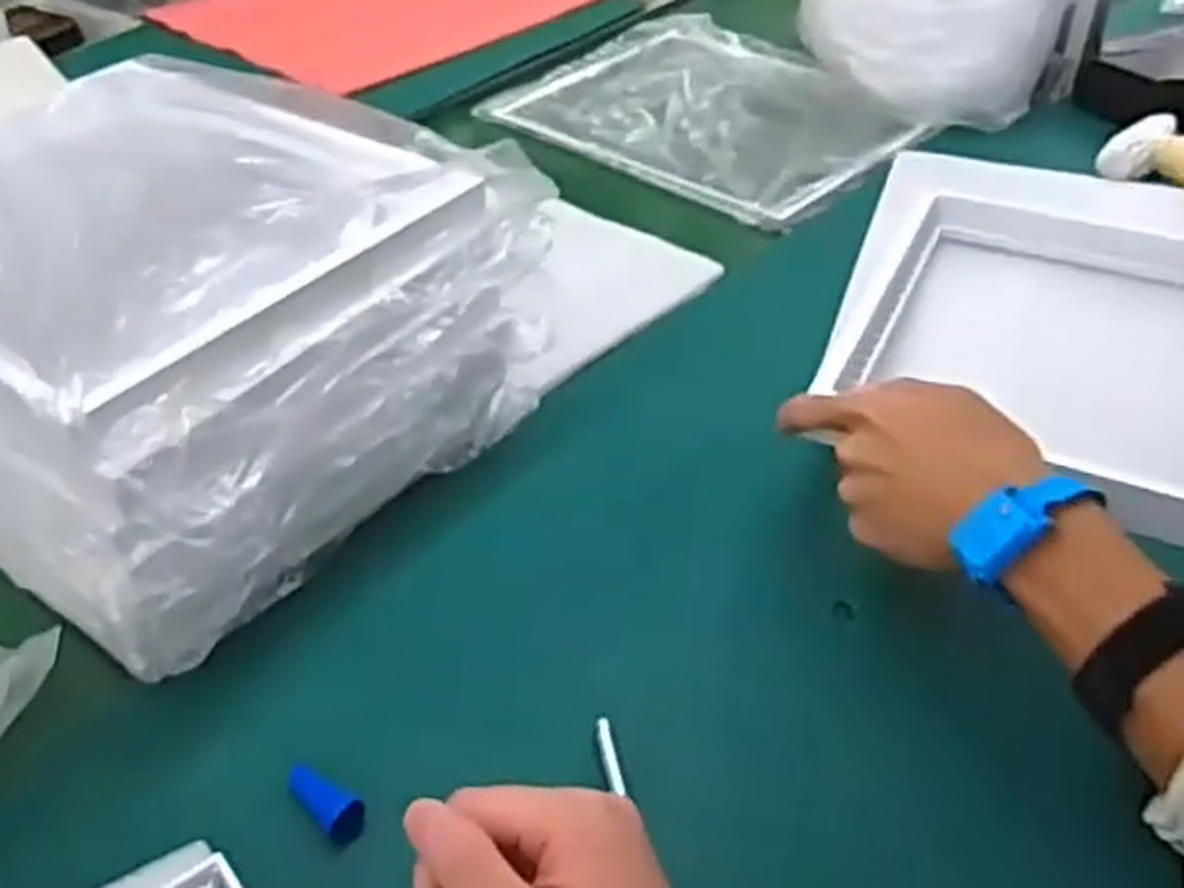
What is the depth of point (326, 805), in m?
0.507
